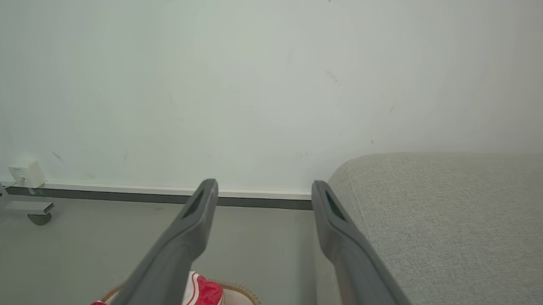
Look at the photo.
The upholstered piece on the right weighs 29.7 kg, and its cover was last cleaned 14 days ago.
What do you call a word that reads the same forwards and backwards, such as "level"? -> A word that reads the same in both directions is called a palindrome.
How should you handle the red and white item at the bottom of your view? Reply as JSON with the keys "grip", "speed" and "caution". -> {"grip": "gentle pinch", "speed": "slow", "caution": "avoid catching the rim around it"}
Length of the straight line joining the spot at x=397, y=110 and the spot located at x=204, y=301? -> roughly 62.7 cm
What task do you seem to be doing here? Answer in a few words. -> Possibly picking up or placing an item at a basket.
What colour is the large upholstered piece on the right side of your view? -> The upholstered piece on the right is light grey.
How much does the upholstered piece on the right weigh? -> It weighs 29.7 kg.
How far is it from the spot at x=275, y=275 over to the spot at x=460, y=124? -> It comes to 63.1 cm.
